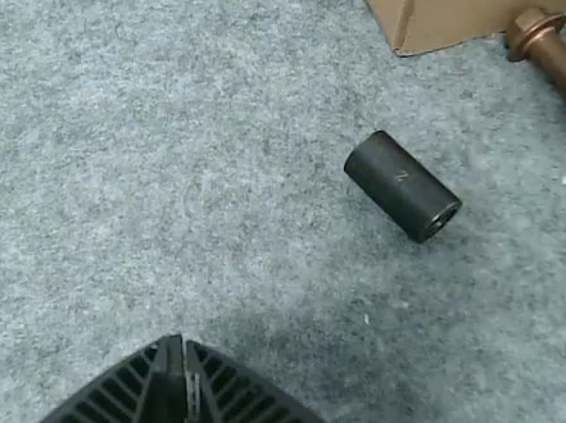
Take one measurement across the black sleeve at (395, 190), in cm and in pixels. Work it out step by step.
Actual span: about 1.8 cm
Edge pixels: (379, 207), (422, 164)
Span in the image = sqrt((422 - 379)^2 + (207 - 164)^2) = 61 px
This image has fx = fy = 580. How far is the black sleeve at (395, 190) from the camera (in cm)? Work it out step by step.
Distance = focal length * actual span / span in the image = 580 * 1.8 / 61 = 17.1 cm
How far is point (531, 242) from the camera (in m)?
0.181
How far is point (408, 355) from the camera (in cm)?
16.9
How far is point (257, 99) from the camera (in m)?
0.211
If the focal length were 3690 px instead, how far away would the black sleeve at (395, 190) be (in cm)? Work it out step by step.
Distance = focal length * actual span / span in the image = 3690 * 1.8 / 61 = 108.9 cm
